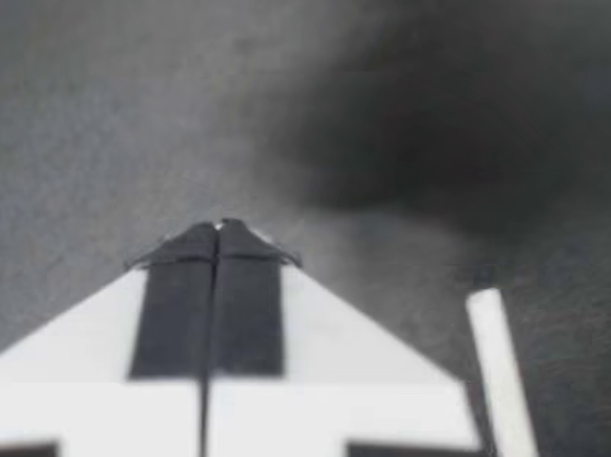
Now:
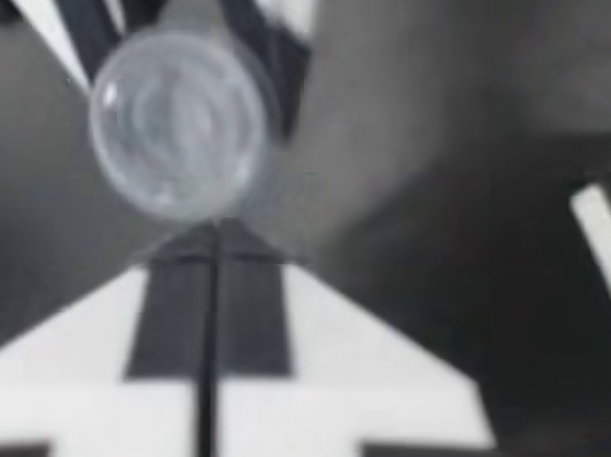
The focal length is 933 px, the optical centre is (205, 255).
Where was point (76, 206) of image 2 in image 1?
out of view
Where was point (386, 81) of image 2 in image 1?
[314, 121]
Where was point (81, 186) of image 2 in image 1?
out of view
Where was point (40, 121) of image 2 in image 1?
out of view
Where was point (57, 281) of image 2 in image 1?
out of view
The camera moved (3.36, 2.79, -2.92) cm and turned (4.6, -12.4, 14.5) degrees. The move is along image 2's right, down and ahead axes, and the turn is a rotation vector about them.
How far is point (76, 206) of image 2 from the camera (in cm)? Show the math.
In image 1: out of view, so can't triangulate
Depth by eye ≈ 44.8 cm
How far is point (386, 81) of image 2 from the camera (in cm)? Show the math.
In image 1: (314, 121)
Lens distortion: small
With the camera's turn undone = (314, 121) rotated by (-4.6, 12.4, -14.5) degrees = (493, 142)
Parallax in x = 493 - 386 = 107 px
Pixels from centre = 493 - 205 = 288 px
Depth = (focal length × move right - pixels from centre × move ahead) / parallax = (933 × 3.36 - 288 × (-2.92)) / 107 = (3134.88 - (-840.96)) / 107 = 3975.84 / 107 = 37.2 cm
